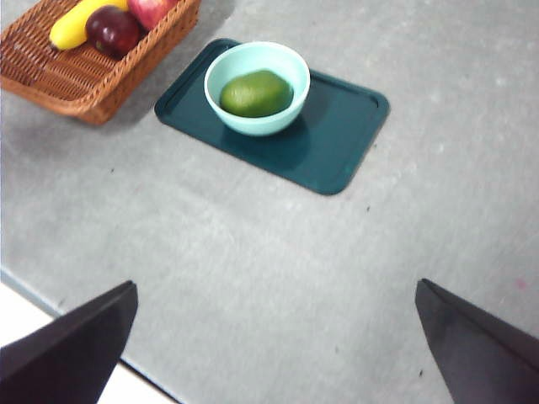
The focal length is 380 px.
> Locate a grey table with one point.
column 253, row 279
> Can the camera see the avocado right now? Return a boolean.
True
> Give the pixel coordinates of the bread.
I don't see any bread in this image.
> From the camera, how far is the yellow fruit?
Roughly 0.501 m.
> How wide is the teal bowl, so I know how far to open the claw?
About 0.117 m, judging by the image.
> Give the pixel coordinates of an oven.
This image doesn't seem to have an oven in it.
